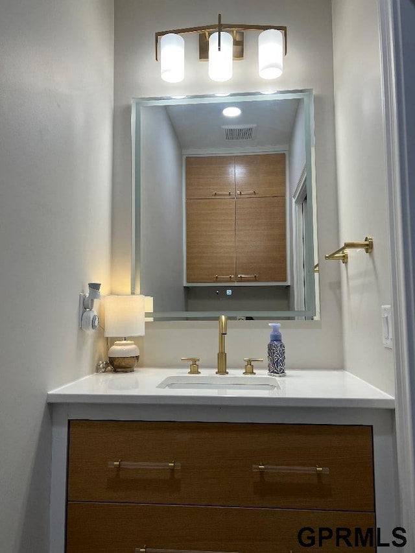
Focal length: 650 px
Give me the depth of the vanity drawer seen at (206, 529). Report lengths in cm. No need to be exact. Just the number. 170
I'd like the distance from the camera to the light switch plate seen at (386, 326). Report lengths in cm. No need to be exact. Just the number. 170
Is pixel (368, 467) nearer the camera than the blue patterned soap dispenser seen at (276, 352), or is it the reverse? pixel (368, 467)
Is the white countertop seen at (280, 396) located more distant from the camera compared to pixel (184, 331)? no
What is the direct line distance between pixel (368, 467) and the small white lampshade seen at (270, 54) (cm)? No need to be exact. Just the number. 145
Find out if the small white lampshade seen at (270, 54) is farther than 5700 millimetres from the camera no
